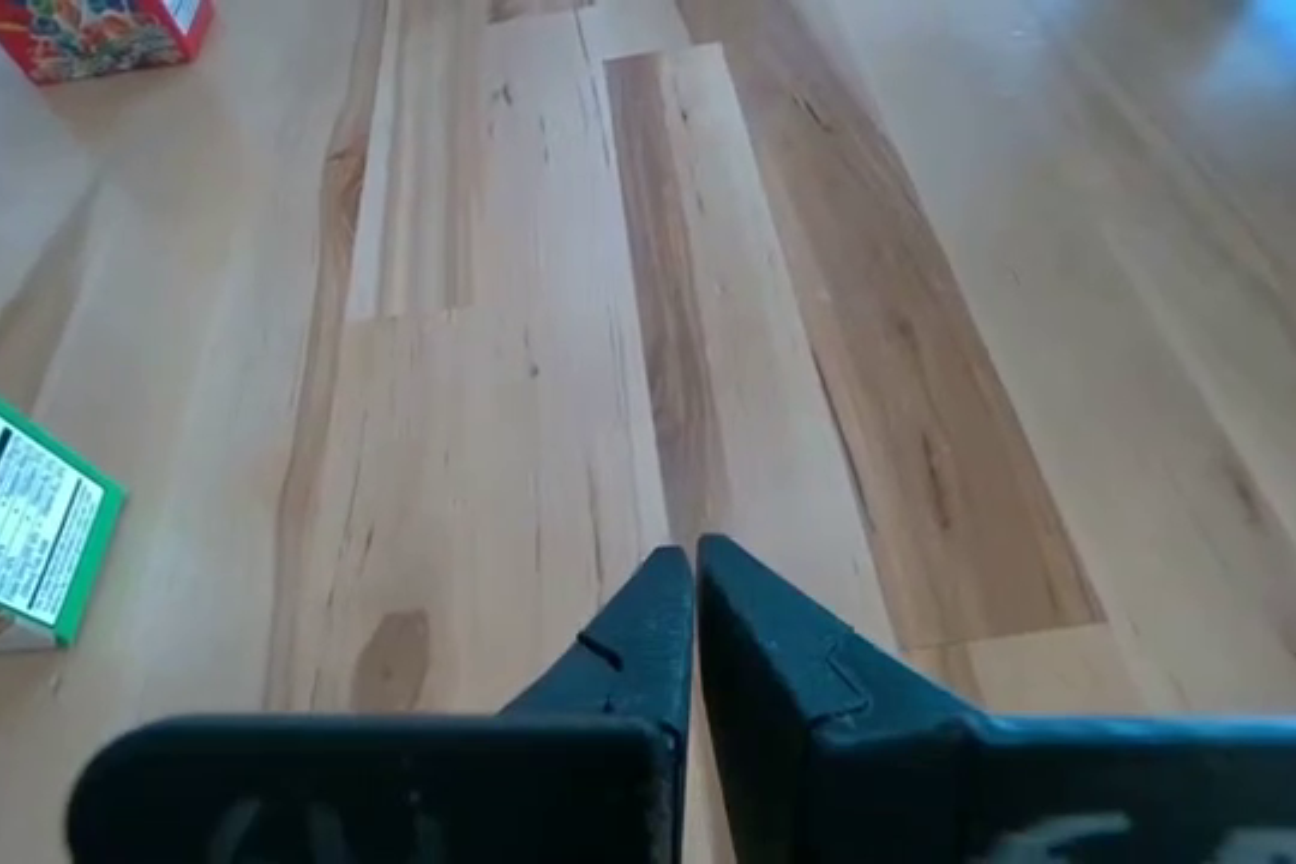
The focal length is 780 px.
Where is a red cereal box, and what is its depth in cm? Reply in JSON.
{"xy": [73, 39], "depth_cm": 31.4}
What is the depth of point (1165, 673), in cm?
15.3
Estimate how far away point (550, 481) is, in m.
0.194
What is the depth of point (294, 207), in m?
0.265
